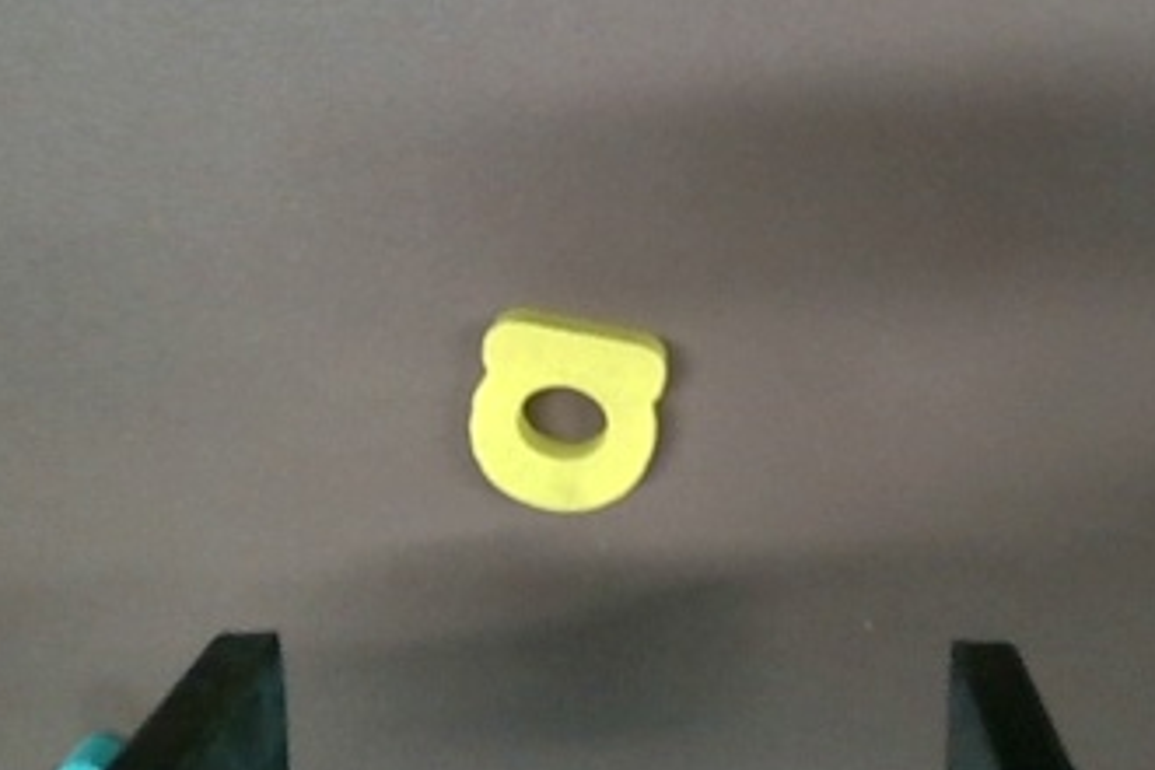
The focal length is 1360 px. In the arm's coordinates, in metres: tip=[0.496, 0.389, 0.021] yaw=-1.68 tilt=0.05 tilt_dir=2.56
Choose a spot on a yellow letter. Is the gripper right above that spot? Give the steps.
Yellow letter: at (568, 411)
Going straight down, the gripper lands at: (642, 588)
Gap right in the image: about -0.009 m
Gap up in the image: about 0.027 m
Image right, in the arm's axes = (cos(yaw), sin(yaw)) = (cos(-1.68), sin(-1.68)) = (-0.109, -0.994)
Image up, in the arm's axes = (-sin(yaw), cos(yaw)) = (0.994, -0.109)
Move = gap right * image right + gap up * image up = -0.009 * (-0.109, -0.994) + 0.027 * (0.994, -0.109) = (0.028, 0.006) m
Goal = tip + move = (0.496, 0.389) + (0.028, 0.006) = (0.524, 0.395) m
Distance to move = sqrt(0.028^2 + 0.006^2) = 0.029 m
Lined up (within 0.02 m)? 0.029 >= 0.02, so no
